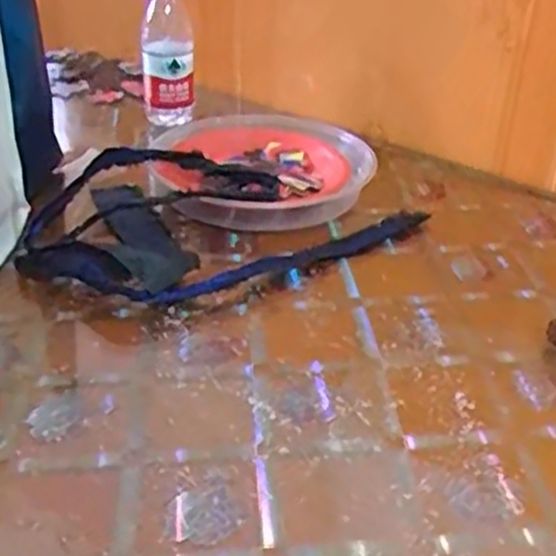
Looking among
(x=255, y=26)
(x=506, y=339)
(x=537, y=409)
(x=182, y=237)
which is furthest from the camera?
(x=255, y=26)

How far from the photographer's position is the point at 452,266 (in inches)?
27.28

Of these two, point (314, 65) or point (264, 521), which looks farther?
point (314, 65)

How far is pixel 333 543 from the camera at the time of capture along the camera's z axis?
1.400ft

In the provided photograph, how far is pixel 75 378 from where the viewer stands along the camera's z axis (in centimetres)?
54.2

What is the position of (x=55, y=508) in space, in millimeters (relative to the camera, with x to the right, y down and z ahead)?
(-128, 133, 440)

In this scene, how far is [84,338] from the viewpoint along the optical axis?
0.587m

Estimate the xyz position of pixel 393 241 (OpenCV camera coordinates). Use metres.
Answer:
(0.107, -0.034, 0.725)

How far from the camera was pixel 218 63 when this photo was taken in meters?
1.097

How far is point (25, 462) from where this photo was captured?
1.553ft

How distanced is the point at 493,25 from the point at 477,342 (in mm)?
388

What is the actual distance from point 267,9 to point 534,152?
17.04 inches

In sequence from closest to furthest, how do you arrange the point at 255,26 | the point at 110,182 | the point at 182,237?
the point at 182,237 → the point at 110,182 → the point at 255,26

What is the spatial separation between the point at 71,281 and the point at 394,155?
1.419 feet

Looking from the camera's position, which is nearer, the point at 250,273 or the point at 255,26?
the point at 250,273

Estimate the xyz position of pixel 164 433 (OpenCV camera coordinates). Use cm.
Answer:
(-7.3, 10.0, 49.4)

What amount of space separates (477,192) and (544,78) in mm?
133

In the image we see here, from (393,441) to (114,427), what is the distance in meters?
0.183

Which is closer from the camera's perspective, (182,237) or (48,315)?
(48,315)

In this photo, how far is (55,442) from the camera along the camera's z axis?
1.611 feet

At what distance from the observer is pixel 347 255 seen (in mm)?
703

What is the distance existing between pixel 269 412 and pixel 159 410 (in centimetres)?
7.4

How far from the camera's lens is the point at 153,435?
49.4cm
